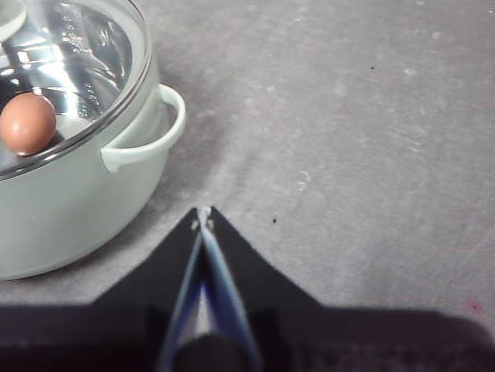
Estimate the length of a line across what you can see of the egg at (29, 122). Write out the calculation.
Actual span ≈ 5.0 cm
Edges: (5, 146), (50, 102)
Span in pixels = √((50 − 5)² + (146 − 102)²) = 63 px
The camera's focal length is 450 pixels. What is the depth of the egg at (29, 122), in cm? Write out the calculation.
Distance = focal length × actual span / span in pixels = 450 × 5.0 / 63 = 35.7 cm
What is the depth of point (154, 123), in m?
0.327
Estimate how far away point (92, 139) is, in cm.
28.2
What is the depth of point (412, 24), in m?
0.564
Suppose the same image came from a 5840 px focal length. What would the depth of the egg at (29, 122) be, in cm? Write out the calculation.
Distance = focal length × actual span / span in pixels = 5840 × 5.0 / 63 = 463.5 cm
